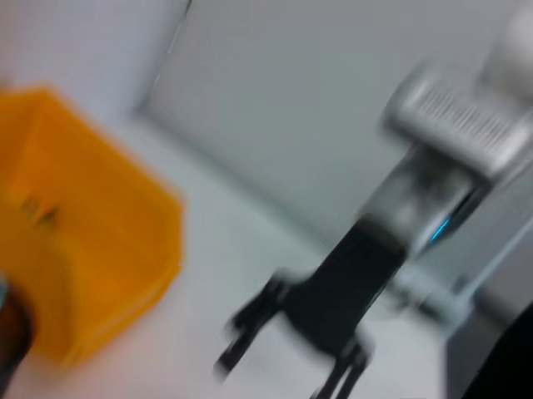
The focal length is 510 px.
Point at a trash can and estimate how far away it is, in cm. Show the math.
Pixel: (75, 225)
Opposite edges: (91, 127), (91, 356)
Apparent size = 356 − 127 = 229 px
Real size ≈ 20.9 cm
Depth = focal length × real size / apparent size = 510 × 20.9 / 229 = 46.5 cm
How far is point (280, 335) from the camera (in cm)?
54.9
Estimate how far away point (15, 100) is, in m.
0.464
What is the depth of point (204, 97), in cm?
79.8
